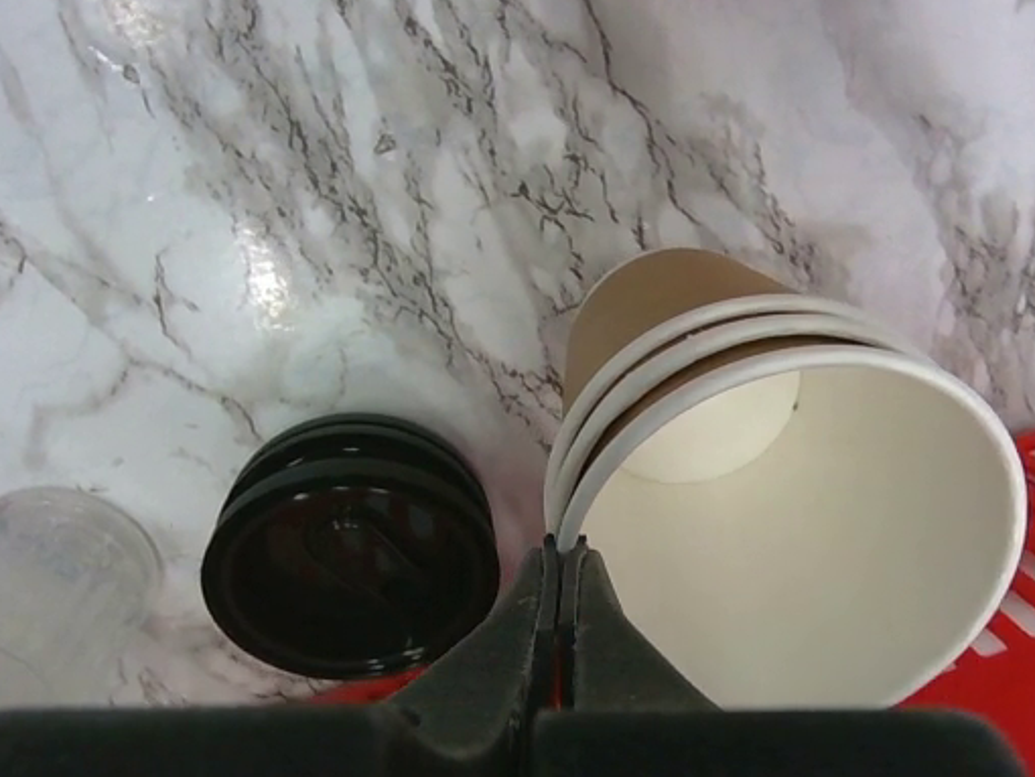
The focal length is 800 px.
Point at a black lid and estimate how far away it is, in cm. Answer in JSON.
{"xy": [348, 564], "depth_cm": 27.1}
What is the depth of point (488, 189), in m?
0.25
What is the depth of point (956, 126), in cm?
25.8
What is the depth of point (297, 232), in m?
0.24
